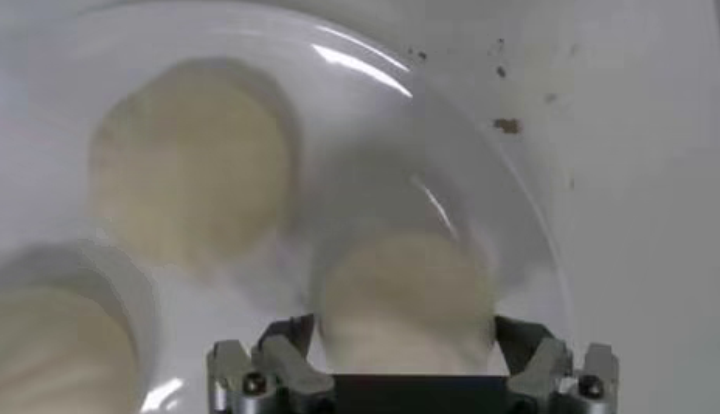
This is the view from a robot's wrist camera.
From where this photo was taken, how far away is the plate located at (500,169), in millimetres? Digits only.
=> 245
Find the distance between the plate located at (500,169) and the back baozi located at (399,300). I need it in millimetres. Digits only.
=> 81
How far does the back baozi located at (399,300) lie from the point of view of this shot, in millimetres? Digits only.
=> 224
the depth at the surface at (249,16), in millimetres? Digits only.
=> 227
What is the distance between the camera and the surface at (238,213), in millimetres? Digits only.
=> 225
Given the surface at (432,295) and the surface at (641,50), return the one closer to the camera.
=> surface at (432,295)
